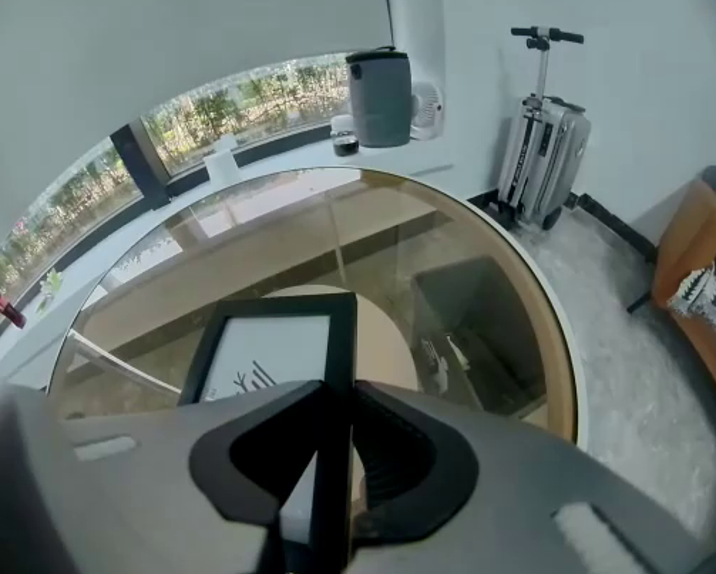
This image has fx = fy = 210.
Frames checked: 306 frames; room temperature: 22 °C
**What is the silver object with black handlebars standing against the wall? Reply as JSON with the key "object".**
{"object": "suitcase with handlebars"}

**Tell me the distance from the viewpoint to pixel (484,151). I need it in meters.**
0.700 m

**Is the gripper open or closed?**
Closed on a black frame's edge

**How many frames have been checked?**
306 frames

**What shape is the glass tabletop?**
The glass tabletop is round.

